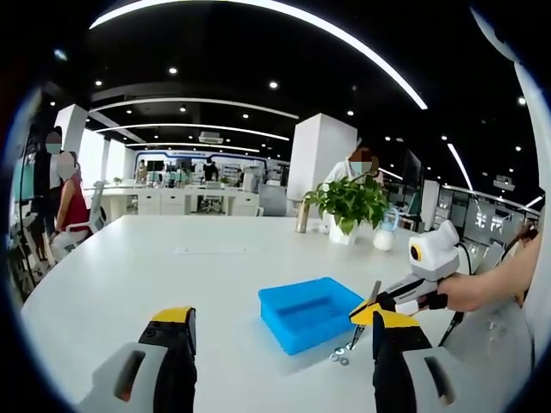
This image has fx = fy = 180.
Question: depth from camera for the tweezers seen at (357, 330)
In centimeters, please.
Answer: 22.9 cm

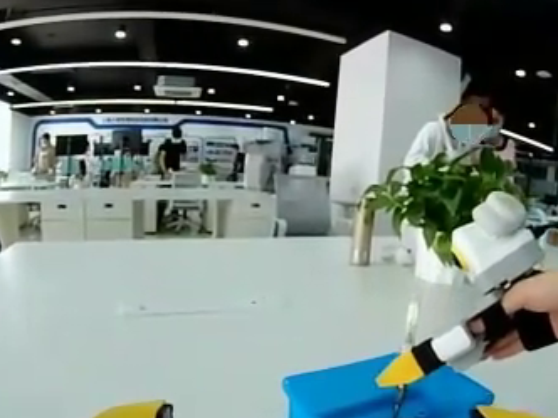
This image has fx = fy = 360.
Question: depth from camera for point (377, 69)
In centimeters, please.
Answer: 300.8 cm

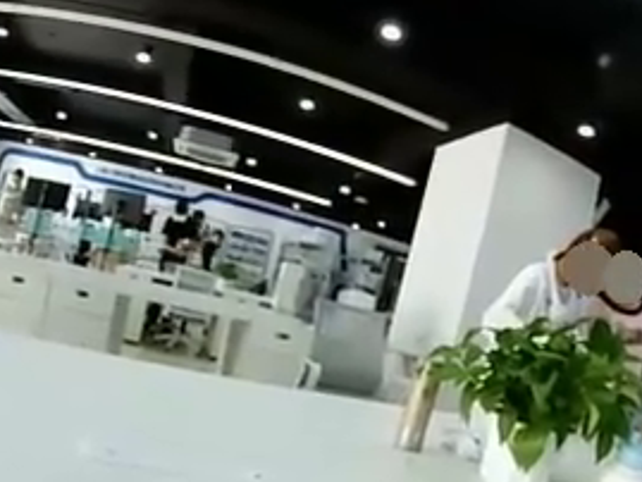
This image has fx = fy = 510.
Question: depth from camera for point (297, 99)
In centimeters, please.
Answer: 431.2 cm

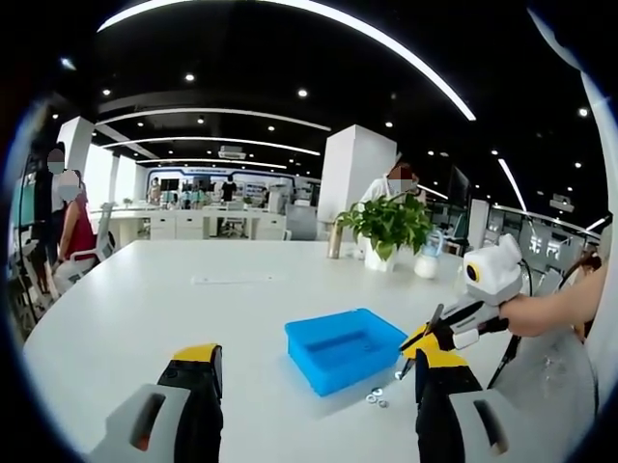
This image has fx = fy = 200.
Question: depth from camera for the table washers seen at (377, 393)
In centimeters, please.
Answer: 23.2 cm

